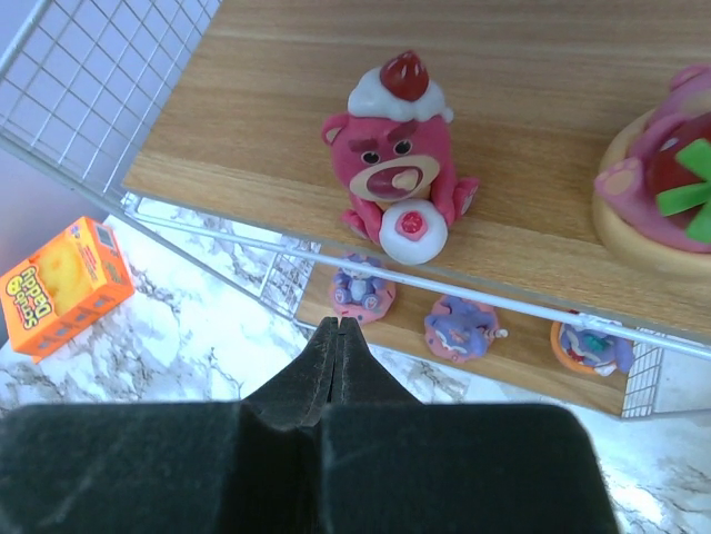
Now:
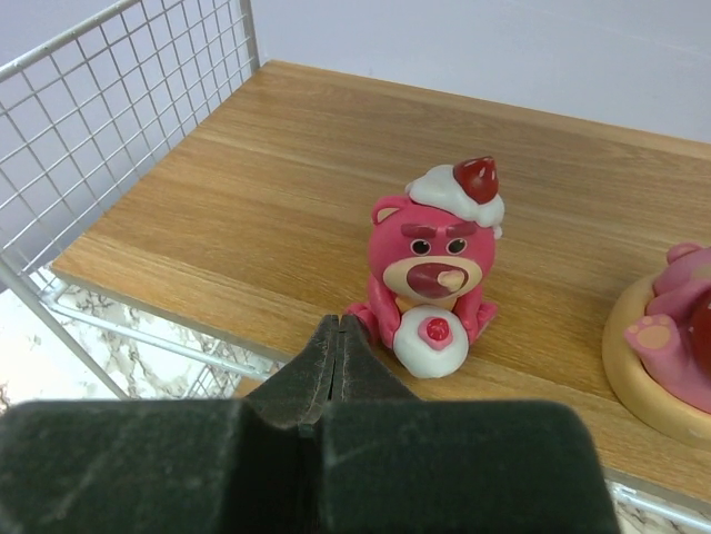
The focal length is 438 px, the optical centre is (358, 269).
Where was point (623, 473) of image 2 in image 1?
[593, 307]
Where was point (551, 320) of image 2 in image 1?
[546, 171]
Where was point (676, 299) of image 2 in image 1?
[645, 141]
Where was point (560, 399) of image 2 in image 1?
[542, 248]
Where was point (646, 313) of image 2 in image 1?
[626, 155]
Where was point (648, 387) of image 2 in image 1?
[620, 230]
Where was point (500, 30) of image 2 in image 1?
out of view
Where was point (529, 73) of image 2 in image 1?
out of view
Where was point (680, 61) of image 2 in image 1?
out of view
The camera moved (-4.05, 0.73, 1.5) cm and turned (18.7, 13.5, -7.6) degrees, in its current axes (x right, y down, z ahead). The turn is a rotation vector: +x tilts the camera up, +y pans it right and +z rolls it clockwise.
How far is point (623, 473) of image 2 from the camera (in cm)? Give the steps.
Same point in image 1: (593, 307)
Lens distortion: small
Corrected for the turn = (593, 307) rotated by (-18.7, -13.5, 7.6) degrees = (471, 475)
Disparity in x = 471 - 623 = -152 px
Pixels from centre = 471 - 358 = 113 px
Depth = (focal length * move right - pixels from centre * move ahead) / disparity = (438 * (-4.05) - 113 * 1.5) / (-152) = (-1773.9 - 169.5) / (-152) = -1943.4 / (-152) = 12.8 cm
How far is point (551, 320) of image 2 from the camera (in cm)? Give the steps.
Same point in image 1: (546, 171)
Lens distortion: small
Corrected for the turn = (546, 171) rotated by (-18.7, -13.5, 7.6) degrees = (432, 335)
Disparity in x = 432 - 551 = -119 px
Pixels from centre = 432 - 358 = 74 px
Depth = (focal length * move right - pixels from centre * move ahead) / disparity = (438 * (-4.05) - 74 * 1.5) / (-119) = (-1773.9 - 111) / (-119) = -1884.9 / (-119) = 15.8 cm
